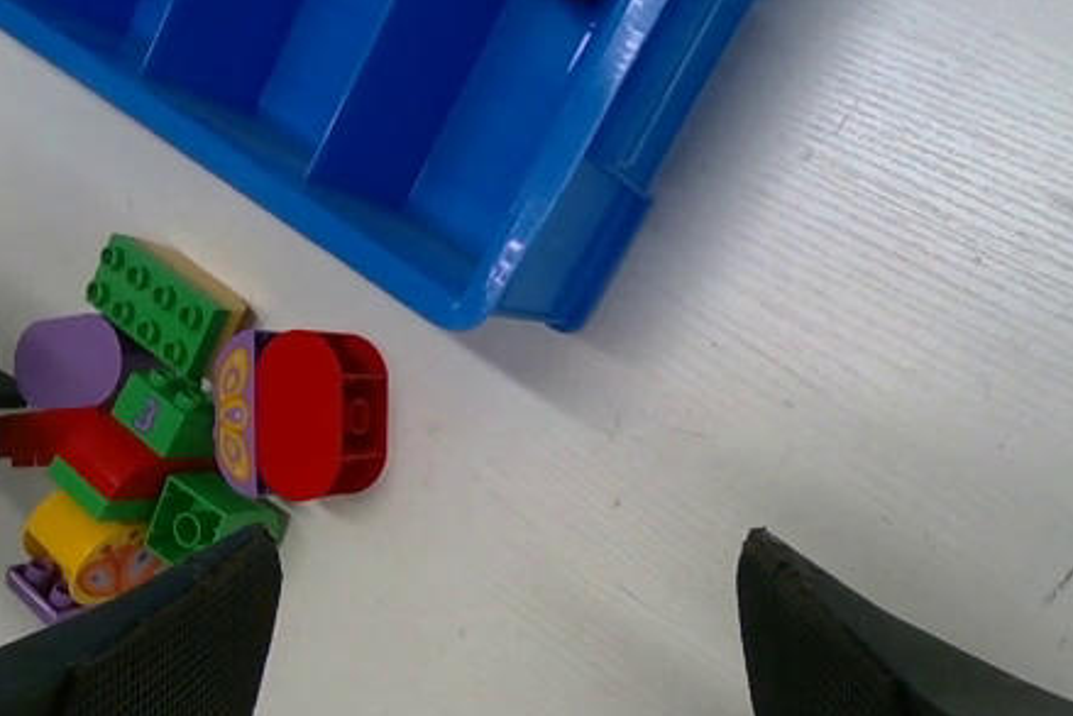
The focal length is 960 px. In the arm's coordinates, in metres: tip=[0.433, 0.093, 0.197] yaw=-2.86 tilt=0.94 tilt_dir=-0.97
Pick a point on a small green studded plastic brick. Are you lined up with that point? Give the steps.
Small green studded plastic brick: at (150, 304)
Going straight down, the gripper lands at: (747, 487)
Gap right in the picture ≈ -0.233 m
Gap up in the picture ≈ 0.066 m
Picture right, in the arm's axes = (cos(yaw), sin(yaw)) = (cos(-2.86), sin(-2.86)) = (-0.961, -0.278)
Picture up, in the arm's axes = (-sin(yaw), cos(yaw)) = (0.278, -0.961)
Move = gap right × picture right + gap up × picture up = -0.233 × (-0.961, -0.278) + 0.066 × (0.278, -0.961) = (0.242, 0.001) m
Goal = tip + move = (0.433, 0.093) + (0.242, 0.001) = (0.675, 0.094) m
Distance to move = √(0.242² + 0.001²) = 0.242 m
Lined up (within 0.02 m)? 0.242 ≥ 0.02, so no
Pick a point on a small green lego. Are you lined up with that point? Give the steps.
Small green lego: at (199, 511)
Going straight down, the gripper lands at: (747, 487)
Gap right in the picture ≈ -0.203 m
Gap up in the picture ≈ -0.015 m
Picture right, in the arm's axes = (cos(yaw), sin(yaw)) = (cos(-2.86), sin(-2.86)) = (-0.961, -0.278)
Picture up, in the arm's axes = (-sin(yaw), cos(yaw)) = (0.278, -0.961)
Move = gap right × picture right + gap up × picture up = -0.203 × (-0.961, -0.278) + (-0.015) × (0.278, -0.961) = (0.191, 0.071) m
Goal = tip + move = (0.433, 0.093) + (0.191, 0.071) = (0.624, 0.164) m
Distance to move = √(0.191² + 0.071²) = 0.204 m
Lined up (within 0.02 m)? 0.204 ≥ 0.02, so no
